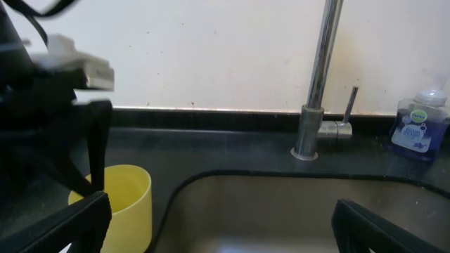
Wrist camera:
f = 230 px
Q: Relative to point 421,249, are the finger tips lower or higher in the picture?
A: higher
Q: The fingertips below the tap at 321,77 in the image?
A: yes
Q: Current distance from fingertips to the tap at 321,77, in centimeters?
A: 32.0
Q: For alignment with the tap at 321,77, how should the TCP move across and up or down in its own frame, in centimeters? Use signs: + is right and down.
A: (14.7, 2.6)
